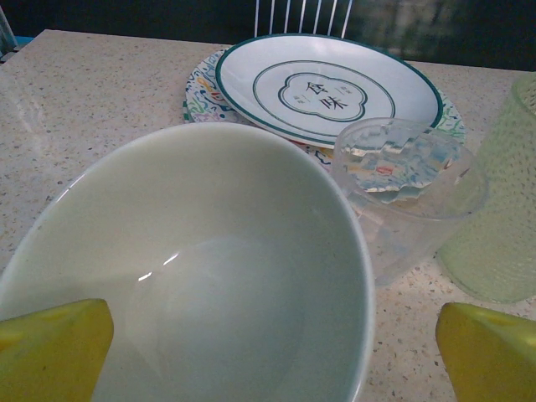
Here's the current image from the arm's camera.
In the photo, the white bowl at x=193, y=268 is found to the left of the gripper.
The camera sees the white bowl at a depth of 0.132 m.
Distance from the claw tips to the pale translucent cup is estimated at 0.144 m.
